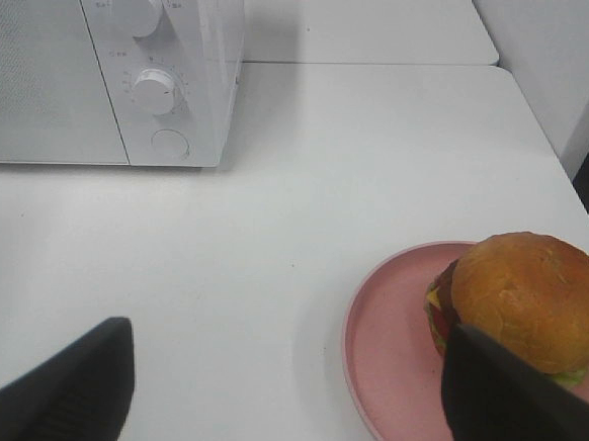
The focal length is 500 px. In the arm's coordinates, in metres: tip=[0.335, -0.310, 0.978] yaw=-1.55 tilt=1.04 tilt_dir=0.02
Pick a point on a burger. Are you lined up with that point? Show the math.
Burger: pixel (531, 297)
Going straight down, the gripper lands: below the picture
Error right in the picture ~ 0.146 m
Error up in the picture ~ 0.103 m
Picture right, in the arm's axes = (cos(yaw), sin(yaw)) = (cos(-1.55), sin(-1.55)) = (0.021, -1.000)
Picture up, in the arm's axes = (-sin(yaw), cos(yaw)) = (1.000, 0.021)
Move = error right * picture right + error up * picture up = 0.146 * (0.021, -1.000) + 0.103 * (1.000, 0.021) = (0.106, -0.144) m
Target = tip + move = (0.335, -0.310) + (0.106, -0.144) = (0.441, -0.454) m
Distance to move = sqrt(0.106**2 + (-0.144)**2) = 0.179 m
Lined up (within 0.02 m)? 0.179 >= 0.02, so no
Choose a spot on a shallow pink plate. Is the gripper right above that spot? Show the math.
Shallow pink plate: pixel (375, 353)
Going straight down, the gripper lands: below the picture
Error right in the picture ~ 0.067 m
Error up in the picture ~ 0.106 m
Picture right, in the arm's axes = (cos(yaw), sin(yaw)) = (cos(-1.55), sin(-1.55)) = (0.021, -1.000)
Picture up, in the arm's axes = (-sin(yaw), cos(yaw)) = (1.000, 0.021)
Move = error right * picture right + error up * picture up = 0.067 * (0.021, -1.000) + 0.106 * (1.000, 0.021) = (0.107, -0.065) m
Target = tip + move = (0.335, -0.310) + (0.107, -0.065) = (0.442, -0.375) m
Distance to move = sqrt(0.107**2 + (-0.065)**2) = 0.125 m
Lined up (within 0.02 m)? 0.125 >= 0.02, so no
